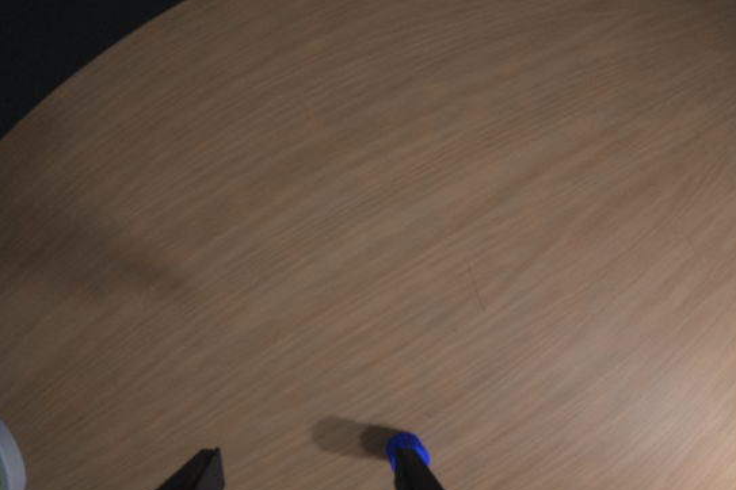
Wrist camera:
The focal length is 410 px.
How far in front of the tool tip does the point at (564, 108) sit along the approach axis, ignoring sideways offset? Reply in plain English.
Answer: Looking down the gripper's axis, the fingertips are behind the point at (564, 108) by 0.145m.
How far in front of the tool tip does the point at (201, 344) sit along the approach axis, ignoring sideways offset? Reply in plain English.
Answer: Looking down the gripper's axis, the fingertips are behind the point at (201, 344) by 0.131m.
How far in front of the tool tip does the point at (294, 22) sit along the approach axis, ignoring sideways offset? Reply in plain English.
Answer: Looking down the gripper's axis, the fingertips are behind the point at (294, 22) by 0.141m.
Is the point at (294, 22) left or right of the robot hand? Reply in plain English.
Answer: To grasp the point at (294, 22), the jaws have to slide left.
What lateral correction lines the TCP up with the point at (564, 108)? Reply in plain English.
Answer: The side-to-side move that centers the gripper on the point at (564, 108) is 0.171m to the right.
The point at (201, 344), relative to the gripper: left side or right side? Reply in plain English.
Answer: From the hand's current position, the point at (201, 344) is to the left.
